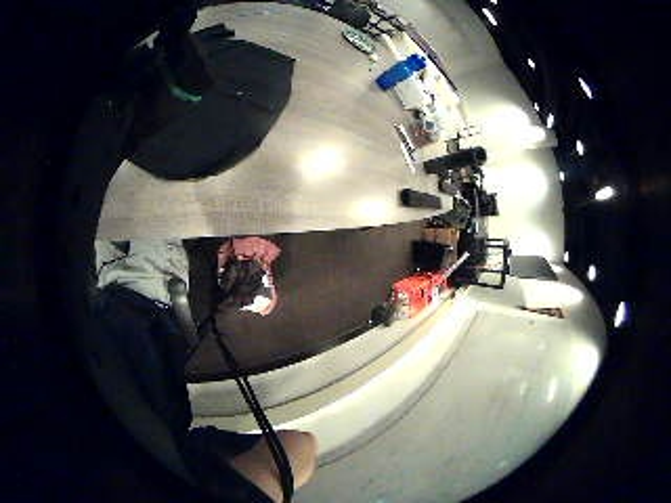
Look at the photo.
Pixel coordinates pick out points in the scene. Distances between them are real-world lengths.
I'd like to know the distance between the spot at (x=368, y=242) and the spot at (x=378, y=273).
approx. 30.3 centimetres

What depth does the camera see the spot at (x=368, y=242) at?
approx. 128.1 centimetres

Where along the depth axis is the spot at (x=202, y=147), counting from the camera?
approx. 19.7 centimetres

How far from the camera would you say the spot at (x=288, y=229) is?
approx. 30.7 centimetres

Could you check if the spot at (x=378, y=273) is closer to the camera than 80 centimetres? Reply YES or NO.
NO

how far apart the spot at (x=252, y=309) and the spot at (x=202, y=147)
approx. 87.6 centimetres

